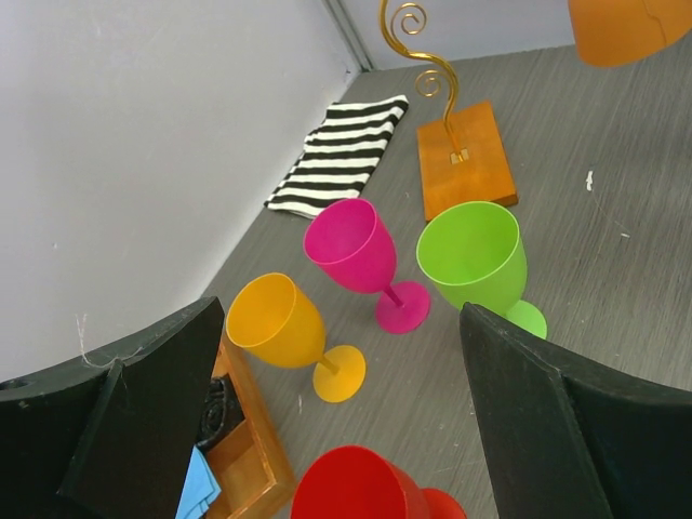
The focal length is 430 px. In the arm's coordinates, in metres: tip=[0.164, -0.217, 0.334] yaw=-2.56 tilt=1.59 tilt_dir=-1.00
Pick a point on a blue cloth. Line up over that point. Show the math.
Blue cloth: pixel (200, 489)
Where the gripper would land: (523, 492)
Offset right in the image ≈ -0.315 m
Offset up in the image ≈ 0.021 m
Image right, in the arm's axes = (cos(yaw), sin(yaw)) = (cos(-2.56), sin(-2.56)) = (-0.836, -0.549)
Image up, in the arm's axes = (-sin(yaw), cos(yaw)) = (0.549, -0.836)
Move = offset right × image right + offset up × image up = -0.315 × (-0.836, -0.549) + 0.021 × (0.549, -0.836) = (0.275, 0.155) m
New position = tip + move = (0.164, -0.217) + (0.275, 0.155) = (0.439, -0.062) m
Length of the move = √(0.275² + 0.155²) = 0.316 m
Lined up to begin with (within 0.02 m)? 0.316 ≥ 0.02, so no
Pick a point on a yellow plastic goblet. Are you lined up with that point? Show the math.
Yellow plastic goblet: pixel (263, 321)
Where the gripper would land: (523, 492)
Offset right in the image ≈ -0.204 m
Offset up in the image ≈ 0.163 m
Image right, in the arm's axes = (cos(yaw), sin(yaw)) = (cos(-2.56), sin(-2.56)) = (-0.836, -0.549)
Image up, in the arm's axes = (-sin(yaw), cos(yaw)) = (0.549, -0.836)
Move = offset right × image right + offset up × image up = -0.204 × (-0.836, -0.549) + 0.163 × (0.549, -0.836) = (0.260, -0.024) m
New position = tip + move = (0.164, -0.217) + (0.260, -0.024) = (0.424, -0.241) m
Length of the move = √(0.260² + (-0.024)²) = 0.261 m
Lined up (within 0.02 m)? 0.261 ≥ 0.02, so no
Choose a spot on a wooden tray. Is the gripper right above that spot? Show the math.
Wooden tray: pixel (249, 464)
Where the gripper would land: (523, 492)
Offset right in the image ≈ -0.305 m
Offset up in the image ≈ 0.060 m
Image right, in the arm's axes = (cos(yaw), sin(yaw)) = (cos(-2.56), sin(-2.56)) = (-0.836, -0.549)
Image up, in the arm's axes = (-sin(yaw), cos(yaw)) = (0.549, -0.836)
Move = offset right × image right + offset up × image up = -0.305 × (-0.836, -0.549) + 0.060 × (0.549, -0.836) = (0.288, 0.117) m
New position = tip + move = (0.164, -0.217) + (0.288, 0.117) = (0.452, -0.100) m
Length of the move = √(0.288² + 0.117²) = 0.311 m
Lined up (within 0.02 m)? 0.311 ≥ 0.02, so no
